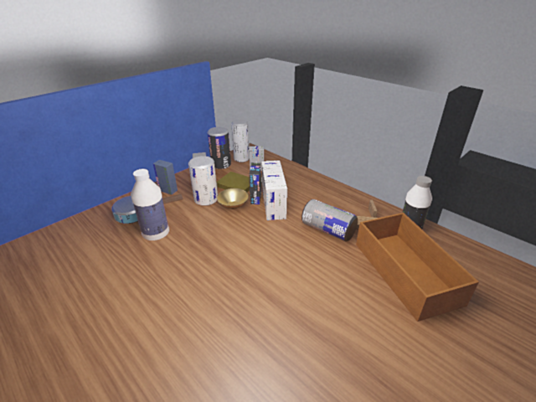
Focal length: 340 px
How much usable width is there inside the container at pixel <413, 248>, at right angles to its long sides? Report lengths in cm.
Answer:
10
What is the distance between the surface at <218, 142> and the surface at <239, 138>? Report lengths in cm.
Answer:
8
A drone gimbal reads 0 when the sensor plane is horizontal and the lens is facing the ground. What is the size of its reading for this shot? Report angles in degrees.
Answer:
56
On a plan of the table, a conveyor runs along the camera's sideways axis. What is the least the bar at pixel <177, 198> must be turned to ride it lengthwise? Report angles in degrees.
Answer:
24
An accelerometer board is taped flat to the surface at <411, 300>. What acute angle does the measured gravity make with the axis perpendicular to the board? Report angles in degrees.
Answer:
90
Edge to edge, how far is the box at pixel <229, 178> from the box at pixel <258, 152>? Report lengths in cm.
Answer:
5
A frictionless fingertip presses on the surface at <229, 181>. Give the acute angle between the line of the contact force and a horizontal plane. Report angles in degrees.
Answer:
89
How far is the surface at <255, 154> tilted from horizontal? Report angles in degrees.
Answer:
90
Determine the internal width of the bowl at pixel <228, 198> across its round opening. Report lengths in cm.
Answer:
8
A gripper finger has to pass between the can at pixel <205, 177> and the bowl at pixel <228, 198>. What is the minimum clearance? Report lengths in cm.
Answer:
1
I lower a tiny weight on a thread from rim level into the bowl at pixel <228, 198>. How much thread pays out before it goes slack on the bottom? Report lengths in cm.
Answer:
3
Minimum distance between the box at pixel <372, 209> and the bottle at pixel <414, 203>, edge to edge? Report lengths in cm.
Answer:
6
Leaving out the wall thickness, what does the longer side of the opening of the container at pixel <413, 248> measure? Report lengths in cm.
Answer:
21
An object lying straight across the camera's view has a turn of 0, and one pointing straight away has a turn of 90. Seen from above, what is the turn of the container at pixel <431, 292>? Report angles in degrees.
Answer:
72
